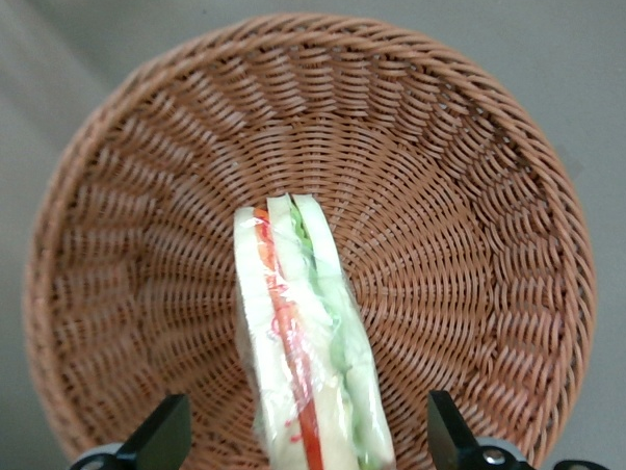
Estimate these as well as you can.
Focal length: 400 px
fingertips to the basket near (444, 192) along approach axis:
9.9cm
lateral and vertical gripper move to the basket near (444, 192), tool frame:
Right by 8.0cm, up by 7.3cm
